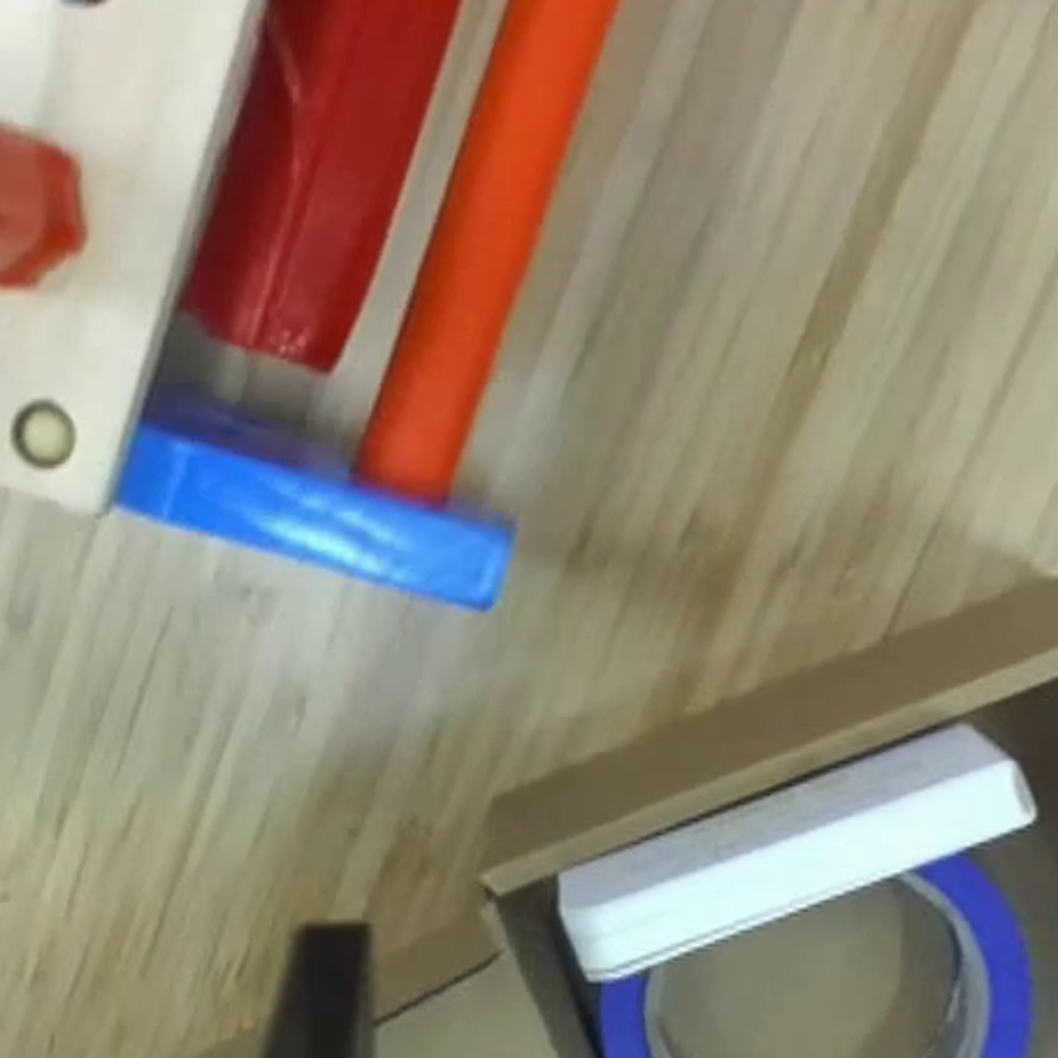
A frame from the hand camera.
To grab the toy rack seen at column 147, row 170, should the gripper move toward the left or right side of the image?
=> left
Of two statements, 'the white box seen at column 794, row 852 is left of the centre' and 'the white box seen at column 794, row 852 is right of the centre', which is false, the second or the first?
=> the first
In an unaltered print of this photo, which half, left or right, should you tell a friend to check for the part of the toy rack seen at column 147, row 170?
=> left
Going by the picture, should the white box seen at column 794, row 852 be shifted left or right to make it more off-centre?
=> right
